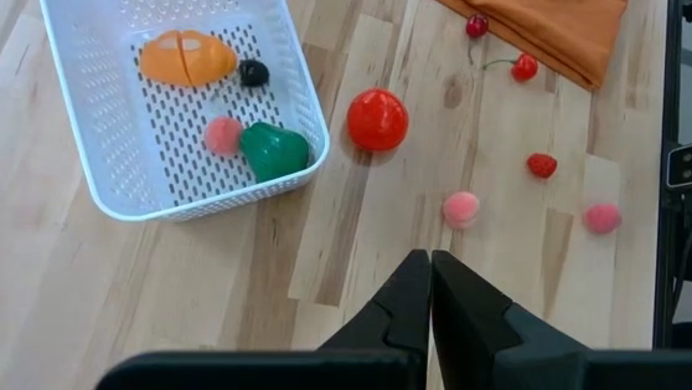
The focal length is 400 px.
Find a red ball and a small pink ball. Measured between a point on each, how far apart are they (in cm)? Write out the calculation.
Red ball: pixel (376, 112), depth ≈ 34.1 cm
Small pink ball: pixel (602, 215), depth ≈ 39.5 cm
Offset across the image ≈ 23.7 cm
Depth offset = 39.5 - 34.1 = 5.4 cm
Distance = √(offset across the image² + depth offset²) = √(23.7² + 5.4²) = 24.3 cm
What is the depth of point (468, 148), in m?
0.397
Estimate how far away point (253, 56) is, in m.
0.364
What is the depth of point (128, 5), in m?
0.320
